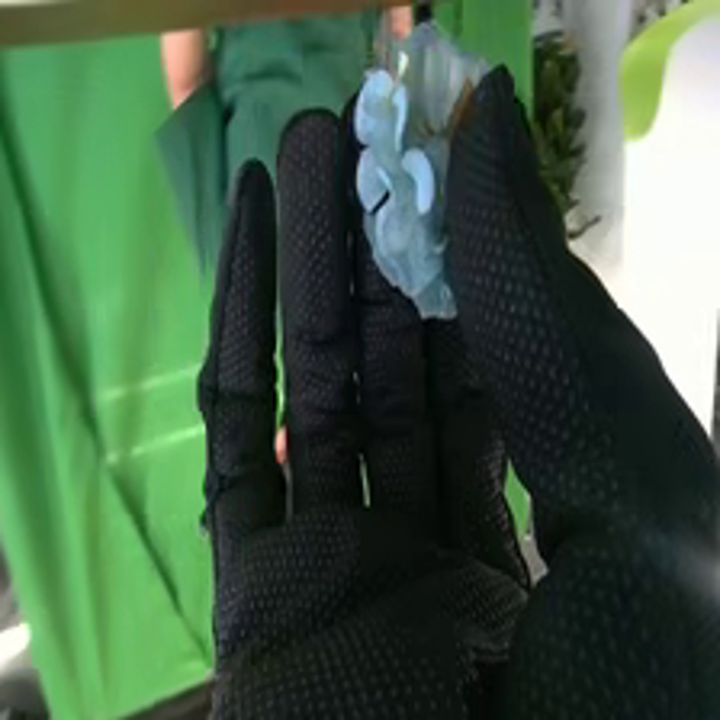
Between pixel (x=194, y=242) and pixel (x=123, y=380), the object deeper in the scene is pixel (x=123, y=380).
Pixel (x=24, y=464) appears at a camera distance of 1.082 m.
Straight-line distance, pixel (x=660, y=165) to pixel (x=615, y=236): 0.392 m.
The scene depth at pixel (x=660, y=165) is 2.646 m.
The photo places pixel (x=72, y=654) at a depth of 1.196 m.
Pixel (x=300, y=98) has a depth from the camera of 0.665 m.
